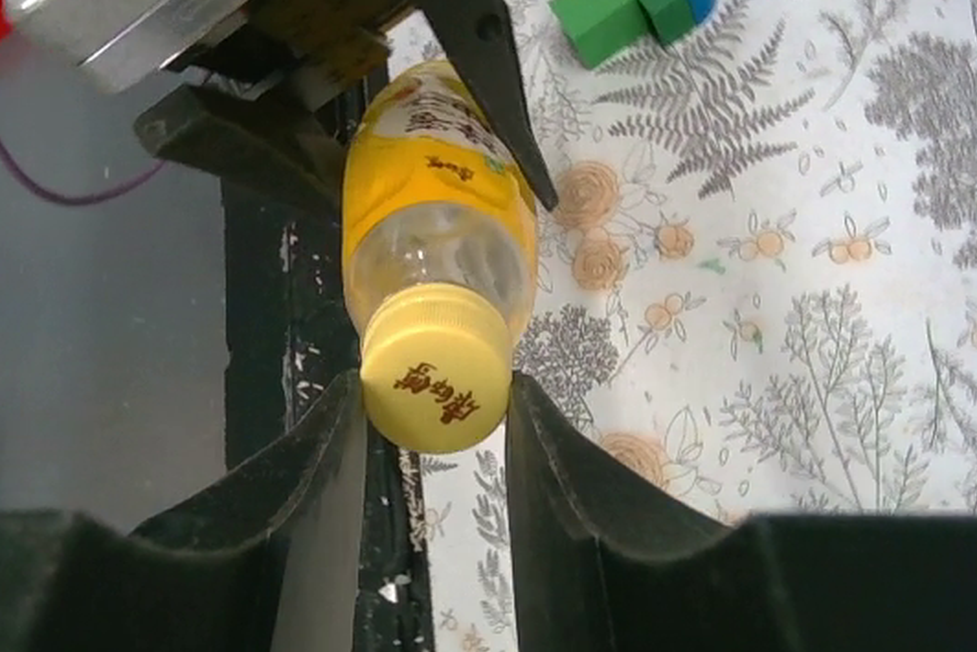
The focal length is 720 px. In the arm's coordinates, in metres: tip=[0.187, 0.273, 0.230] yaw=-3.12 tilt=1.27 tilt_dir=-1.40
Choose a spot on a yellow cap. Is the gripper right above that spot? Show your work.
Yellow cap: at (436, 348)
Where the gripper would land: (440, 389)
Offset right in the picture ≈ 0.007 m
Offset up in the picture ≈ 0.004 m
Picture right, in the arm's axes = (cos(yaw), sin(yaw)) = (cos(-3.12), sin(-3.12)) = (-1.000, -0.022)
Picture up, in the arm's axes = (-sin(yaw), cos(yaw)) = (0.022, -1.000)
Move = offset right × picture right + offset up × picture up = 0.007 × (-1.000, -0.022) + 0.004 × (0.022, -1.000) = (-0.007, -0.004) m
New position = tip + move = (0.187, 0.273) + (-0.007, -0.004) = (0.180, 0.269) m
Distance to move = √((-0.007)² + (-0.004)²) = 0.008 m
Lined up (within 0.02 m)? 0.008 < 0.02, so yes
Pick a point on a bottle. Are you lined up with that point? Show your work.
Bottle: at (439, 204)
Where the gripper would land: (440, 389)
Offset right in the picture ≈ -0.005 m
Offset up in the picture ≈ 0.047 m
Picture right, in the arm's axes = (cos(yaw), sin(yaw)) = (cos(-3.12), sin(-3.12)) = (-1.000, -0.022)
Picture up, in the arm's axes = (-sin(yaw), cos(yaw)) = (0.022, -1.000)
Move = offset right × picture right + offset up × picture up = -0.005 × (-1.000, -0.022) + 0.047 × (0.022, -1.000) = (0.006, -0.047) m
New position = tip + move = (0.187, 0.273) + (0.006, -0.047) = (0.193, 0.226) m
Distance to move = √(0.006² + (-0.047)²) = 0.047 m
Lined up (within 0.02 m)? 0.047 ≥ 0.02, so no
